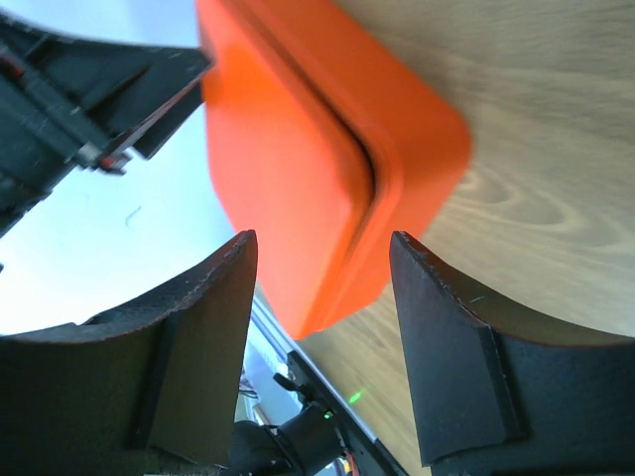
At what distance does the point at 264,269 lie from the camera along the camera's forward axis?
0.994ft

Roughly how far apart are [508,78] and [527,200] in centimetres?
5.8

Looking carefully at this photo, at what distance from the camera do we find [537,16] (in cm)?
16.1

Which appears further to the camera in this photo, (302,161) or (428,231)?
(428,231)

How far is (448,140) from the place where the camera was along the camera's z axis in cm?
19.0

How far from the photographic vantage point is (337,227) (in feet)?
0.61

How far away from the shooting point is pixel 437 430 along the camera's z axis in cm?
9.4

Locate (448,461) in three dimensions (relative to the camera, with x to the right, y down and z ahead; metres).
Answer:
(0.029, 0.051, 0.088)

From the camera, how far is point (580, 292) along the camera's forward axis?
6.86 inches

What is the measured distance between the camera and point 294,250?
0.24 m

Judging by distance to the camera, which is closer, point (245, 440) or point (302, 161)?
point (302, 161)

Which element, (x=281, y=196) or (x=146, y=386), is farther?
(x=281, y=196)

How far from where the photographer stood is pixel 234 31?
0.22m

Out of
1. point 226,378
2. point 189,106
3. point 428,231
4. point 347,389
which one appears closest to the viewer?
point 226,378

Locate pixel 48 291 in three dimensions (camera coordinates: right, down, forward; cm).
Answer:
(-36.0, 6.7, 50.4)

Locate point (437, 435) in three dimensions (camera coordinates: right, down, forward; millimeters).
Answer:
(28, 48, 94)

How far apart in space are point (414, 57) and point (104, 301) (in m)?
0.53

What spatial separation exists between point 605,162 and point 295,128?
135 mm

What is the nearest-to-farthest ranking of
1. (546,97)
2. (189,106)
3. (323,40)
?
(546,97) → (323,40) → (189,106)

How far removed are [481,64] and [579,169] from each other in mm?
68

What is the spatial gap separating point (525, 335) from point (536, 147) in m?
0.14

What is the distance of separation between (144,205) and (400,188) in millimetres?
428

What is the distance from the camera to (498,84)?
18.2cm
